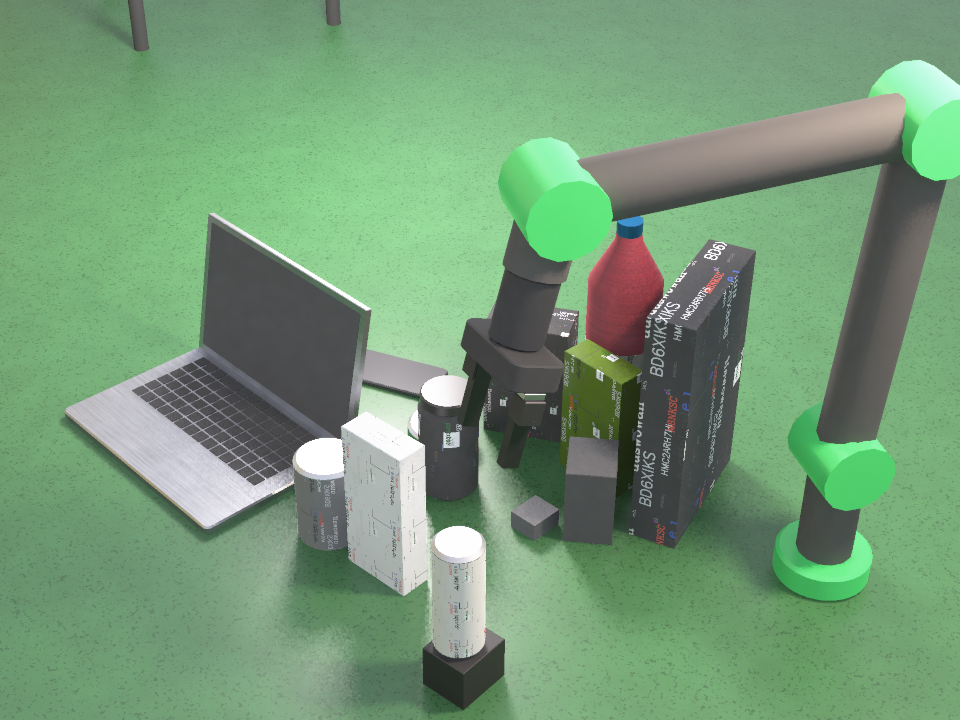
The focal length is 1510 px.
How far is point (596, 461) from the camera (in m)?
1.686
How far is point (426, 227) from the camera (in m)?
2.320
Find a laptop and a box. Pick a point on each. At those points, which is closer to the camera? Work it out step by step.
Laptop: pixel (238, 386), depth ~ 194.9 cm
Box: pixel (464, 671), depth ~ 148.6 cm
Comparison: 148.6 < 194.9
Answer: box
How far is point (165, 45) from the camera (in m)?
2.898
